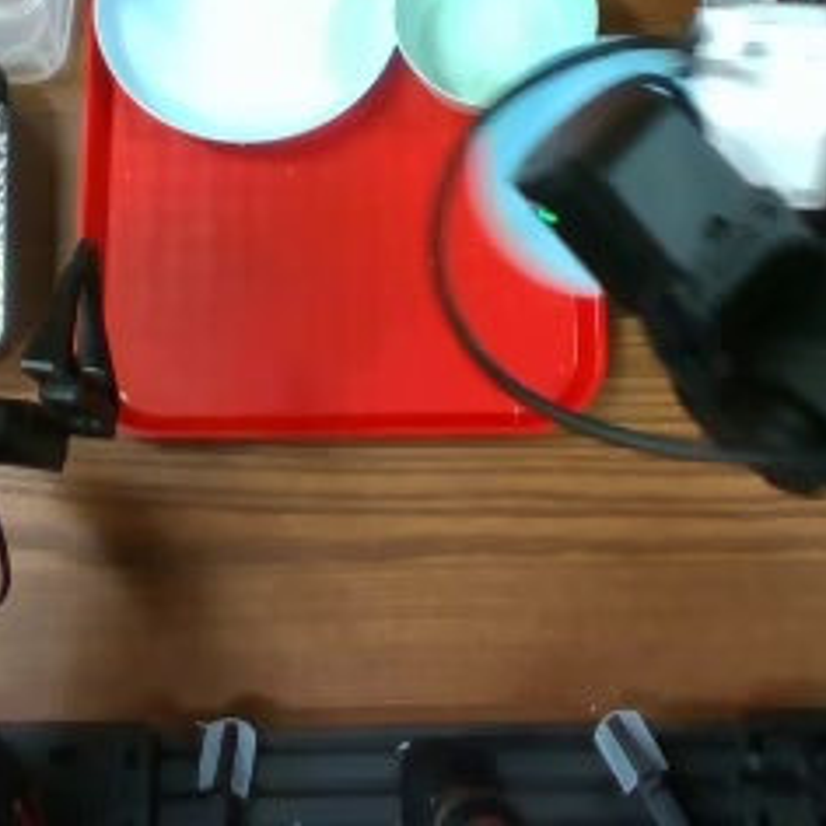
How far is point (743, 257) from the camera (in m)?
0.51
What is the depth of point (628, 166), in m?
0.50
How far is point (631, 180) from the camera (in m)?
0.50
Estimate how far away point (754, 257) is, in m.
0.51
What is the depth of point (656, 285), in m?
0.53
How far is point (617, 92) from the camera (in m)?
0.54
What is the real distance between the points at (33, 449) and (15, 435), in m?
0.02
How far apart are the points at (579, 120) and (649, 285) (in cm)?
6.2
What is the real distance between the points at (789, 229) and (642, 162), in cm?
5.5
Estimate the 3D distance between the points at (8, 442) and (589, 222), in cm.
29.2
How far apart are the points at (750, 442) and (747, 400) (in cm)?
1.4
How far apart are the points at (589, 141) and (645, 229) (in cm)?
3.3
